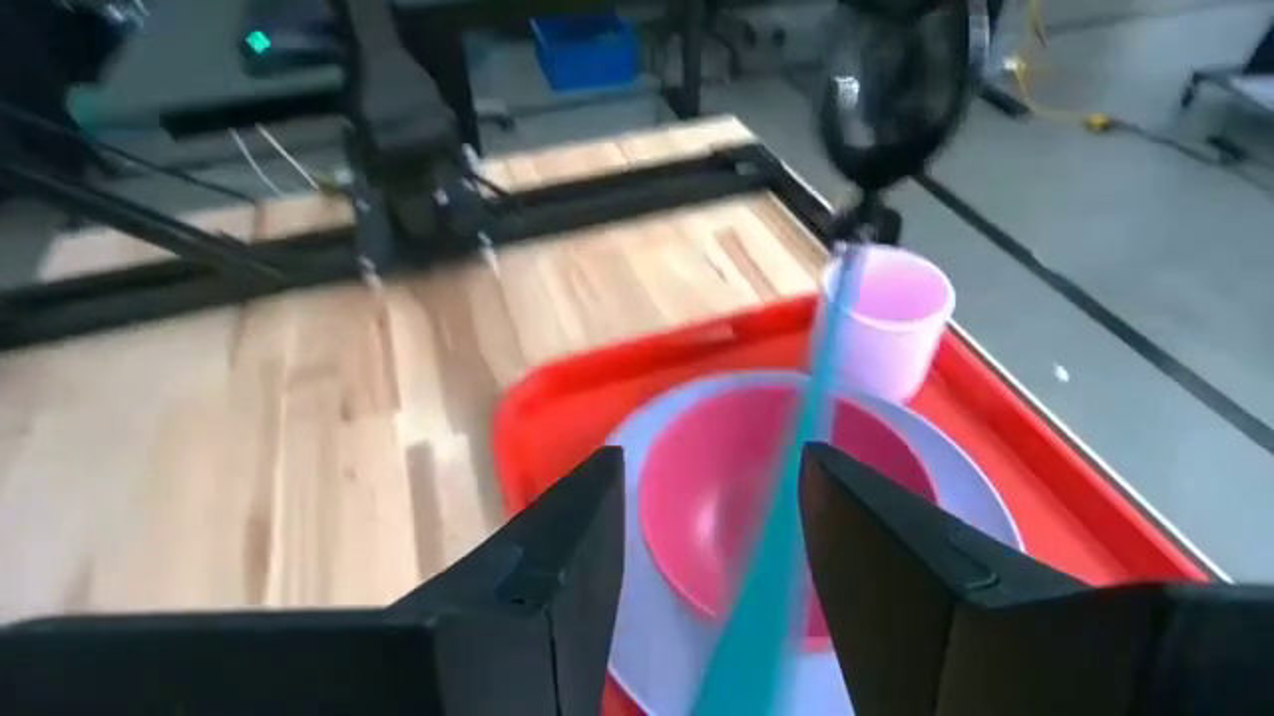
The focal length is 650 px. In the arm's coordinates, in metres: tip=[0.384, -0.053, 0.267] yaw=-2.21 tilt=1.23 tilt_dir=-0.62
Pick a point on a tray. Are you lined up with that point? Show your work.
Tray: pixel (1089, 534)
Going straight down, the gripper lands: below the picture
Offset right in the picture ~ 0.248 m
Offset up in the picture ~ 0.161 m
Picture right, in the arm's axes = (cos(yaw), sin(yaw)) = (cos(-2.21), sin(-2.21)) = (-0.597, -0.803)
Picture up, in the arm's axes = (-sin(yaw), cos(yaw)) = (0.803, -0.597)
Move = offset right * picture right + offset up * picture up = 0.248 * (-0.597, -0.803) + 0.161 * (0.803, -0.597) = (-0.019, -0.295) m
Goal = tip + move = (0.384, -0.053) + (-0.019, -0.295) = (0.365, -0.348) m
Distance to move = sqrt((-0.019)**2 + (-0.295)**2) = 0.296 m
Lined up (within 0.02 m)? 0.296 >= 0.02, so no
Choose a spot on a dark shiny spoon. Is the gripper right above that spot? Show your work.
Dark shiny spoon: pixel (908, 42)
Going straight down, the gripper lands: below the picture
Offset right in the picture ~ 0.059 m
Offset up in the picture ~ 0.106 m
Picture right, in the arm's axes = (cos(yaw), sin(yaw)) = (cos(-2.21), sin(-2.21)) = (-0.597, -0.803)
Picture up, in the arm's axes = (-sin(yaw), cos(yaw)) = (0.803, -0.597)
Move = offset right * picture right + offset up * picture up = 0.059 * (-0.597, -0.803) + 0.106 * (0.803, -0.597) = (0.050, -0.111) m
Goal = tip + move = (0.384, -0.053) + (0.050, -0.111) = (0.434, -0.164) m
Distance to move = sqrt(0.050**2 + (-0.111)**2) = 0.122 m
Lined up (within 0.02 m)? 0.122 >= 0.02, so no
